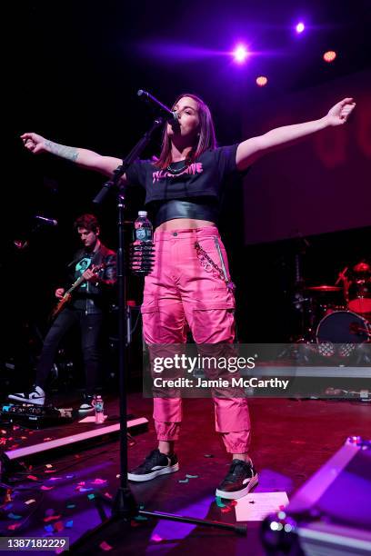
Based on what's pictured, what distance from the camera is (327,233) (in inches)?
303

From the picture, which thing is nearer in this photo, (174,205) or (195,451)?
(174,205)

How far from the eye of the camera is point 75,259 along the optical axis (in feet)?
16.1

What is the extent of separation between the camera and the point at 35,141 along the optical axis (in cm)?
245

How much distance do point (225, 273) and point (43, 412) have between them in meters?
2.33

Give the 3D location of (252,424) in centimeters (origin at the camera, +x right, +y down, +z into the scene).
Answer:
(57, 126, 369)

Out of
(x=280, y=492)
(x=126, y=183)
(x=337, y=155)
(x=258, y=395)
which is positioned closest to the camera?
(x=280, y=492)

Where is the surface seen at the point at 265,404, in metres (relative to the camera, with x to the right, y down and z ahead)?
(0.86, 1.35, 4.58)

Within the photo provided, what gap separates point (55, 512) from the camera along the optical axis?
2.03 m

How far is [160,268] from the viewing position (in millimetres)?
2395

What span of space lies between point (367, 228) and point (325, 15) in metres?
3.36

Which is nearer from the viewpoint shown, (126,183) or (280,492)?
(280,492)

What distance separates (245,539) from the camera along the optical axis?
171cm

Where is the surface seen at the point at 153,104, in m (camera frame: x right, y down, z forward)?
(-0.14, -0.77, 1.91)

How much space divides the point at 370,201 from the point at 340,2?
2970 millimetres

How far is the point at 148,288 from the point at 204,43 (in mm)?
5095

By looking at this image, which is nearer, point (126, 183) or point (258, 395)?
point (126, 183)

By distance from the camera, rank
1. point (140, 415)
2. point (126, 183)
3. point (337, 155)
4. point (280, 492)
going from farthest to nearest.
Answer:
point (337, 155) → point (140, 415) → point (126, 183) → point (280, 492)

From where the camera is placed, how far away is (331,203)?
7.55 meters

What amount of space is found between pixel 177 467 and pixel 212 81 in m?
6.46

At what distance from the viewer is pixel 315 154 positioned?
25.2 feet

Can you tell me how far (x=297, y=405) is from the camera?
450 cm

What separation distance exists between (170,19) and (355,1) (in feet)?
8.46
